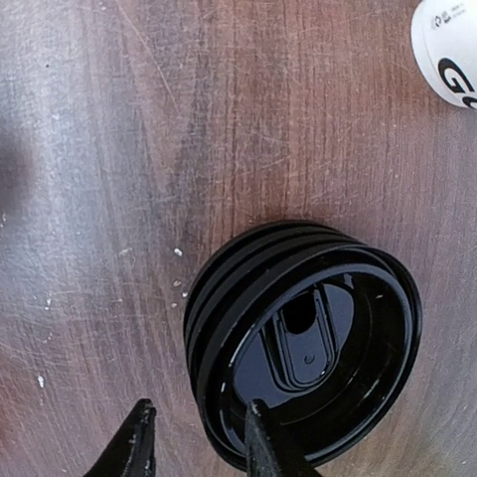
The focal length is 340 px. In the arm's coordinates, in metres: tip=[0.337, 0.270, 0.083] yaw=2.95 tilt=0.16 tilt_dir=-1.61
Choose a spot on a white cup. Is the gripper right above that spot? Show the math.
White cup: at (458, 35)
Spot straight below the gripper: (200, 416)
Offset right in the picture ~ 0.098 m
Offset up in the picture ~ 0.126 m
Picture right, in the arm's axes = (cos(yaw), sin(yaw)) = (cos(2.95), sin(2.95)) = (-0.982, 0.190)
Picture up, in the arm's axes = (-sin(yaw), cos(yaw)) = (-0.190, -0.982)
Move = offset right * picture right + offset up * picture up = 0.098 * (-0.982, 0.190) + 0.126 * (-0.190, -0.982) = (-0.120, -0.105) m
New position = tip + move = (0.337, 0.270) + (-0.120, -0.105) = (0.217, 0.165) m
Length of the move = sqrt((-0.120)**2 + (-0.105)**2) = 0.159 m
Lined up (within 0.02 m)? 0.159 >= 0.02, so no
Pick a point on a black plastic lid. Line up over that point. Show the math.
Black plastic lid: at (303, 315)
Spot straight below the gripper: (200, 416)
Offset right in the picture ~ 0.034 m
Offset up in the picture ~ 0.022 m
Picture right, in the arm's axes = (cos(yaw), sin(yaw)) = (cos(2.95), sin(2.95)) = (-0.982, 0.190)
Picture up, in the arm's axes = (-sin(yaw), cos(yaw)) = (-0.190, -0.982)
Move = offset right * picture right + offset up * picture up = 0.034 * (-0.982, 0.190) + 0.022 * (-0.190, -0.982) = (-0.038, -0.015) m
New position = tip + move = (0.337, 0.270) + (-0.038, -0.015) = (0.299, 0.255) m
Length of the move = sqrt((-0.038)**2 + (-0.015)**2) = 0.041 m
Already lined up (within 0.02 m)? 0.041 >= 0.02, so no
